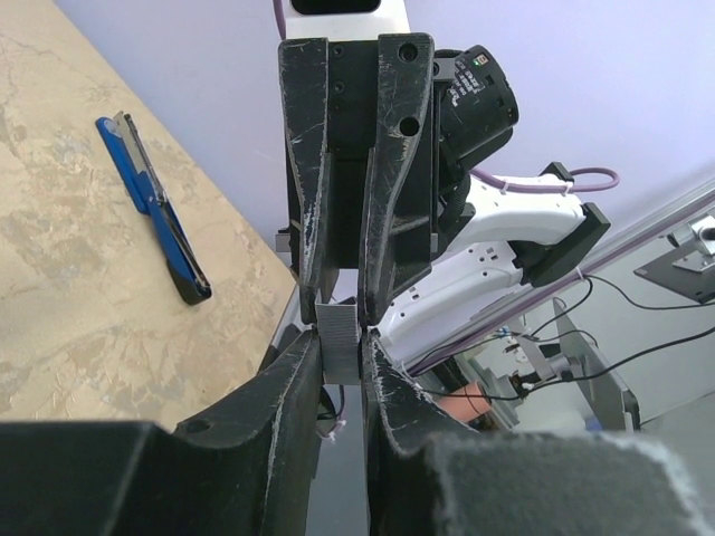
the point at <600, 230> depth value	44.6 cm
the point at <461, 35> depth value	65.7 cm
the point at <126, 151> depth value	56.1 cm
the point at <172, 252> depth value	52.3 cm
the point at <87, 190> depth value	48.6 cm
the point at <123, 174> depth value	54.8 cm
